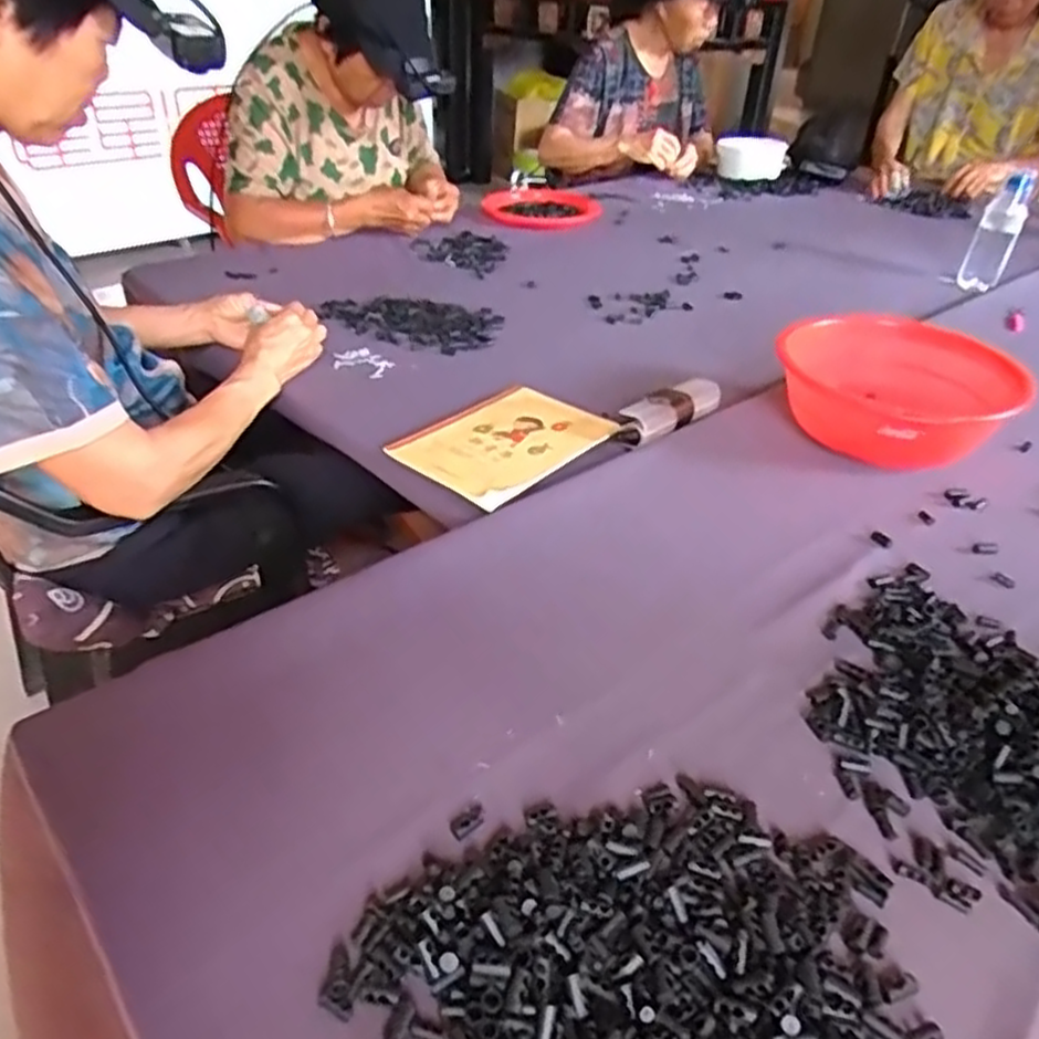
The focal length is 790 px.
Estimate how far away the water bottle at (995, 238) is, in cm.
130.9
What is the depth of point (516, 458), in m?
0.814
